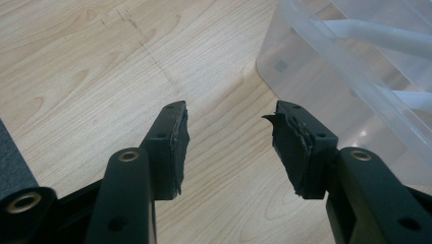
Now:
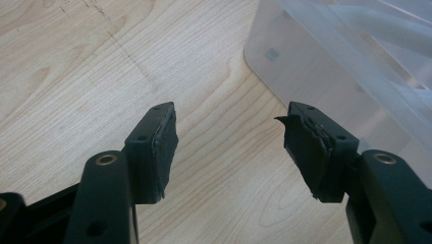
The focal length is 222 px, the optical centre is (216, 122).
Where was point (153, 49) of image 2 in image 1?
[176, 57]
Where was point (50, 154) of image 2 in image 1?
[84, 142]
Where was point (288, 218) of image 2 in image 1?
[291, 212]
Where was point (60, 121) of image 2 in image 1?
[94, 115]
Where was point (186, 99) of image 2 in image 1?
[204, 101]
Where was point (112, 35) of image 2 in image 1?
[142, 44]
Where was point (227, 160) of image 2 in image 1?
[237, 157]
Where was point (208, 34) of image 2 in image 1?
[225, 46]
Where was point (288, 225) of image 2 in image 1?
[291, 219]
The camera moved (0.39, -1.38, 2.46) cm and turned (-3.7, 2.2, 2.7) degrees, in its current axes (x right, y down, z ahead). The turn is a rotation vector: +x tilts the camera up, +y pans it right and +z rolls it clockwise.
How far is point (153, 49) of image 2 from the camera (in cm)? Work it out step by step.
Same point in image 1: (176, 57)
Lens distortion: small
With the camera's turn undone = (176, 57) rotated by (3.7, -2.2, -2.7) degrees = (163, 43)
Disparity in x = 163 − 153 = 10 px
Pixels from centre = 163 − 216 = -53 px
Depth = (focal length × move right − pixels from centre × move ahead) ÷ disparity = (222 × 0.39 − (-53) × 2.46) ÷ 10 = (86.58 − (-130.38)) ÷ 10 = 216.96 ÷ 10 = 21.7 cm
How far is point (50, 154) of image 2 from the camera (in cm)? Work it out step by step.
Same point in image 1: (84, 142)
Lens distortion: small
With the camera's turn undone = (84, 142) rotated by (3.7, -2.2, -2.7) degrees = (74, 134)
Disparity in x = 74 − 50 = 24 px
Pixels from centre = 74 − 216 = -142 px
Depth = (focal length × move right − pixels from centre × move ahead) ÷ disparity = (222 × 0.39 − (-142) × 2.46) ÷ 24 = (86.58 − (-349.32)) ÷ 24 = 435.9 ÷ 24 = 18.2 cm
